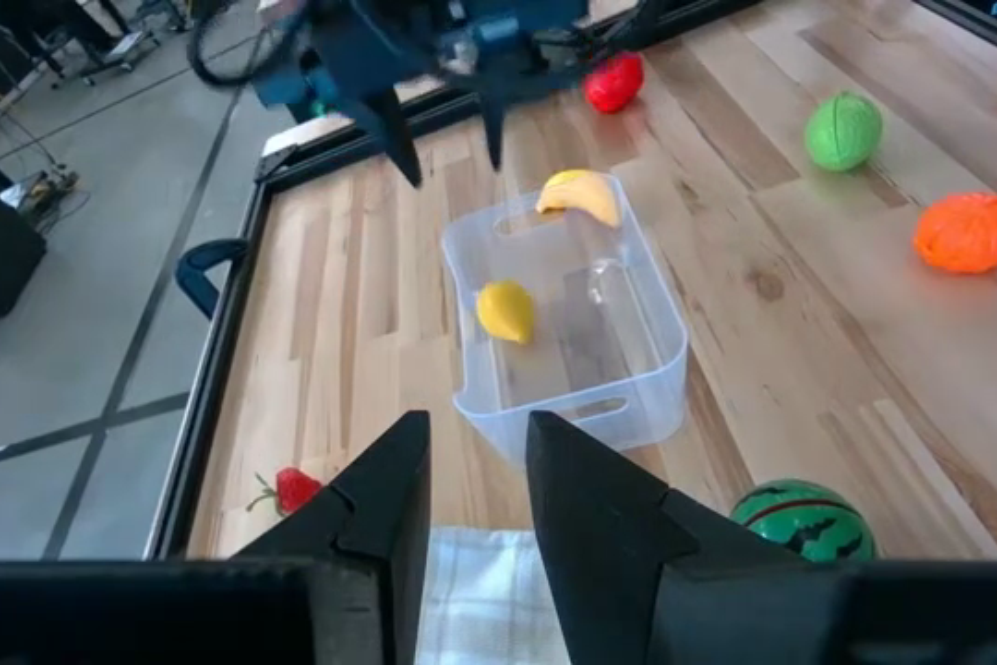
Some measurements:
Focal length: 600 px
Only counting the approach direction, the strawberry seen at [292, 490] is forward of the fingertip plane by 29 cm.
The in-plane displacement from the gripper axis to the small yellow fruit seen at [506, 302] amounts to 5 cm to the right and 8 cm down.
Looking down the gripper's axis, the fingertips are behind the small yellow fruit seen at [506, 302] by 36 cm.
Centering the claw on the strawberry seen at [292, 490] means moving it 12 cm to the left and 21 cm down.
